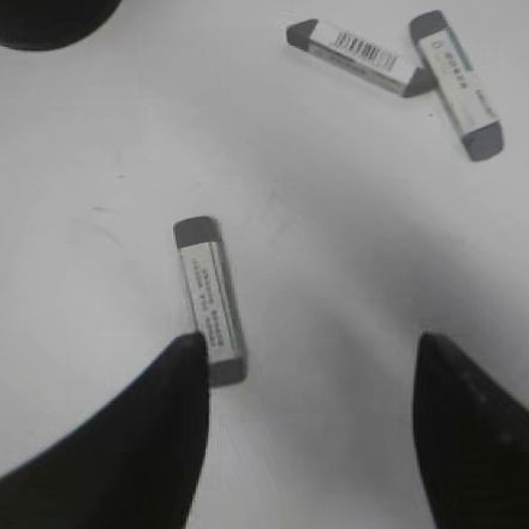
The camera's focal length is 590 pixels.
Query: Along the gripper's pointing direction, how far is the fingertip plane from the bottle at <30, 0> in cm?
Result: Around 14.3 cm.
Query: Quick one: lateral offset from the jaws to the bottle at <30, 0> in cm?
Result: Left 10.5 cm.
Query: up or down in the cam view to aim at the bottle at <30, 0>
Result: Up.
